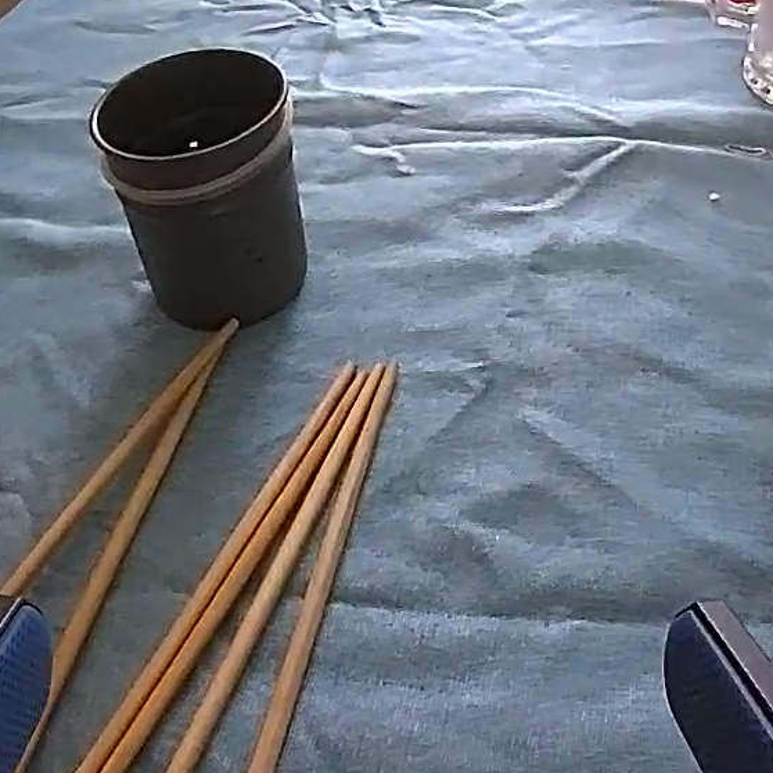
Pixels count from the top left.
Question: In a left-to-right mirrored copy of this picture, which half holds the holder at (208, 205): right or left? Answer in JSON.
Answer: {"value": "right"}

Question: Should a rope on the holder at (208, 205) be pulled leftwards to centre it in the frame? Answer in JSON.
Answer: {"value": "no"}

